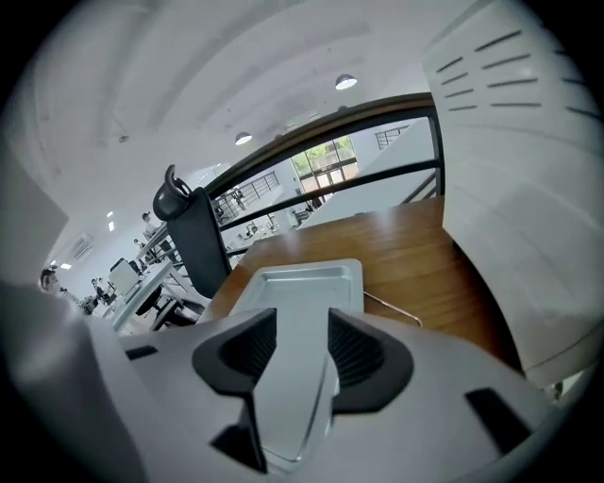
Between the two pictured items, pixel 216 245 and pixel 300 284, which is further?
pixel 216 245

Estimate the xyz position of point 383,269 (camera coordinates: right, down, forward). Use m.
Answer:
(0.133, 0.050, 0.207)

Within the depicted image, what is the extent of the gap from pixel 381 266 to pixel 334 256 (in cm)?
9.7

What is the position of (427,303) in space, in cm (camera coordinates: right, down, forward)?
(15.7, 8.1, 13.3)

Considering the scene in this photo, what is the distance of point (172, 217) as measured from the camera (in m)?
0.55

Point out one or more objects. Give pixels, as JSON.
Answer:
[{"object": "wire rack", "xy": [392, 307]}]

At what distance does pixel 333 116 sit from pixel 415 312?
0.51 meters

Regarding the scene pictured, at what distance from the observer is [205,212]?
431mm

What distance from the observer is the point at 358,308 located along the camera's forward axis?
0.17 m

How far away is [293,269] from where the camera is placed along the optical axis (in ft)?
0.91

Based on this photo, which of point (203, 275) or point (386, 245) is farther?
point (203, 275)

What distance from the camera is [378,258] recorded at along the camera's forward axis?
230mm

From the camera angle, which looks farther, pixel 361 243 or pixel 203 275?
pixel 203 275

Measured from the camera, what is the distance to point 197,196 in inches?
16.67

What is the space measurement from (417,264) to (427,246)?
4.7cm

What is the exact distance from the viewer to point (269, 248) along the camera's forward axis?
16.93 inches

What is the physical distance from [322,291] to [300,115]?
641.9 cm

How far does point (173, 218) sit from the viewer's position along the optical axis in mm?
553
